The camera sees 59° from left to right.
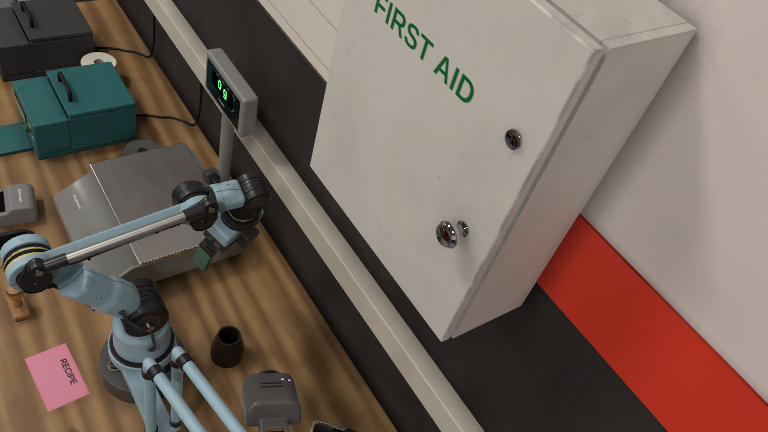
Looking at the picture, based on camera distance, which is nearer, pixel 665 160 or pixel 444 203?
pixel 665 160

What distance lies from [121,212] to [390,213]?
808mm

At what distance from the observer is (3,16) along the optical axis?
1.830 metres

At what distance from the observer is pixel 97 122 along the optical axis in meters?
1.676

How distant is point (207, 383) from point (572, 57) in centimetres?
68.9

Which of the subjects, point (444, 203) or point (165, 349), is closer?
point (444, 203)

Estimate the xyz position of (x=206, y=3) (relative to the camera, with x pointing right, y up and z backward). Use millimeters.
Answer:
(-421, 504, -1619)

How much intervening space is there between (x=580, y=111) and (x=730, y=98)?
146 mm

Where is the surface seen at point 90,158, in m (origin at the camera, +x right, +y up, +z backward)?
(-0.734, 0.144, -1.706)

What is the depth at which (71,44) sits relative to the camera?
184.6 centimetres

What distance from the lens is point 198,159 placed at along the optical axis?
1670 millimetres

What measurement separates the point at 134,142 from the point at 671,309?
140.7 centimetres

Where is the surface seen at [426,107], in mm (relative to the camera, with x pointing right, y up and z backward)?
(49, 125, -789)

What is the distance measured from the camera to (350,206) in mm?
1001

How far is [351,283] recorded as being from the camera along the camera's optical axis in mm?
1317

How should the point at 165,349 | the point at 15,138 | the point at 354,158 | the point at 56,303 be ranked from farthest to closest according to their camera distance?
the point at 15,138
the point at 56,303
the point at 165,349
the point at 354,158

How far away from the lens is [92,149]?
5.668 feet

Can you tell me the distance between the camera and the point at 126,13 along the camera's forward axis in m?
2.165

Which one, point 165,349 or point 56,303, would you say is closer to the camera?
point 165,349

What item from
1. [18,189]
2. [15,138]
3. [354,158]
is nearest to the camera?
[354,158]

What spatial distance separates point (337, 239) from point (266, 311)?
0.284 meters

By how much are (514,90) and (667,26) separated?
153 millimetres

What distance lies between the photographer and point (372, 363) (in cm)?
142.3
